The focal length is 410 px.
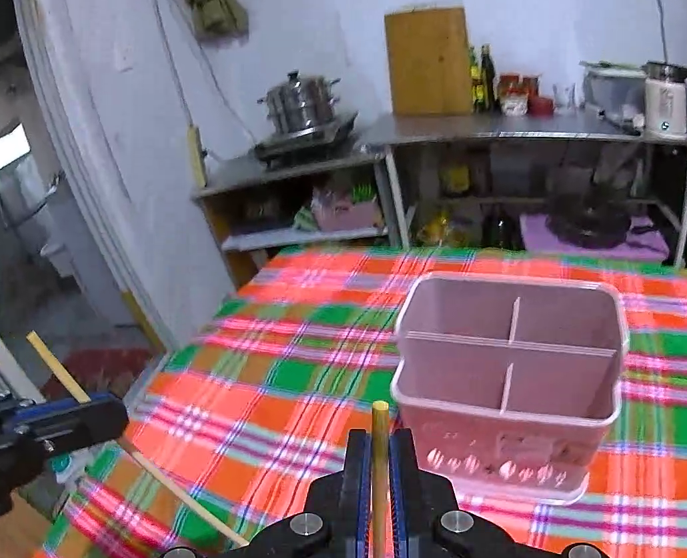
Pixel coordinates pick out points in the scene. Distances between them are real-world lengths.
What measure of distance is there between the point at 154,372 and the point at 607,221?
1.78 metres

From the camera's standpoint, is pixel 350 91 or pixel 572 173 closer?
pixel 572 173

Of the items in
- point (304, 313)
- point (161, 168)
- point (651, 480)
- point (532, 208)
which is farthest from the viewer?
point (532, 208)

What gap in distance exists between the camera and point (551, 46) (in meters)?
1.25

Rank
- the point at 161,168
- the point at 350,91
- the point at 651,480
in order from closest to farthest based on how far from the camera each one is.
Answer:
the point at 651,480 < the point at 161,168 < the point at 350,91

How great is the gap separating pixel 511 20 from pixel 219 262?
151.7 centimetres

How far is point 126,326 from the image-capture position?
6.587 feet

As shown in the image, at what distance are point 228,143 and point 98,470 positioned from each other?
59.99 inches

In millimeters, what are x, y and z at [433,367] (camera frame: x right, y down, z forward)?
(63, 62, 280)

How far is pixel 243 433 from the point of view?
1.288 feet

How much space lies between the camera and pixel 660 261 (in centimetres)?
109.3

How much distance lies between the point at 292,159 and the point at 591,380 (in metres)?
1.30

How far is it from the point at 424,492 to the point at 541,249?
4.443 feet

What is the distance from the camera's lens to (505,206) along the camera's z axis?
1.56 metres

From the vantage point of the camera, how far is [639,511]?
0.702 ft

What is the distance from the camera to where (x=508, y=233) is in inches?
63.39

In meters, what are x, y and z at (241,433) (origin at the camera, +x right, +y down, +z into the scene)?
(-0.108, 0.156, 0.395)

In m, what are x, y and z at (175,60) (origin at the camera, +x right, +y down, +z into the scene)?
(-0.651, -0.859, 1.325)

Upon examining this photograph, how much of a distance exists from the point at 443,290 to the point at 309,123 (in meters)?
1.25

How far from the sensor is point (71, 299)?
2.79 meters

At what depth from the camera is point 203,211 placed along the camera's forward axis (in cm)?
154.2

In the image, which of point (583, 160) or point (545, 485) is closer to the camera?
point (545, 485)

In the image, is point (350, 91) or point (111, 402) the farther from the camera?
point (350, 91)
